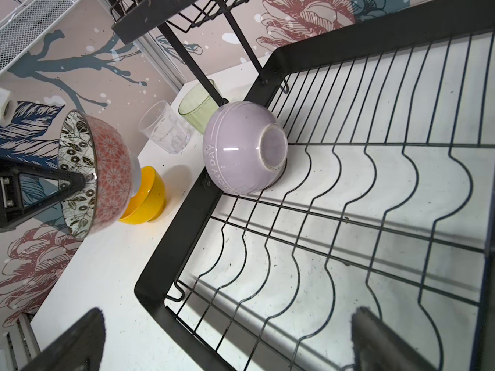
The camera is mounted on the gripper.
Q: Find: distance between gripper tips and the lilac bowl @ (245,144). Answer in a sentence.
A: The fingertips are 0.190 m from the lilac bowl @ (245,144).
Q: The yellow bowl @ (147,204): left or right of the hand? Tell me briefly.
A: From what I can see, left.
Q: How far must I translate sideways so my jaws align with the patterned bowl @ (93,153)? Tell me briefly.
A: Just about 0.132 m left.
Q: Need depth of the patterned bowl @ (93,153) from the camera. Tell me briefly.
A: Looks like 0.247 m.
